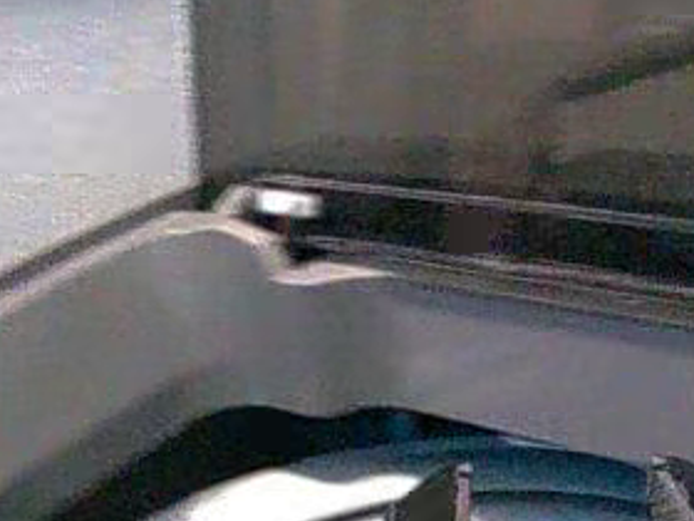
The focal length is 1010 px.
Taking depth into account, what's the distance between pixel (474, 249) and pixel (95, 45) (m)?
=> Around 0.314 m.
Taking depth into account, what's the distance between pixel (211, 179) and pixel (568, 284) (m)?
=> Around 0.201 m.
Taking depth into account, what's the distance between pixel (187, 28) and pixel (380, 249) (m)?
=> Around 0.142 m.
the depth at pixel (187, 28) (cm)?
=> Around 48.2 cm.
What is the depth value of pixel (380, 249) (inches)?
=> Around 17.0 in.
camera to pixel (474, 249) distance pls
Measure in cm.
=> Around 41.1 cm.
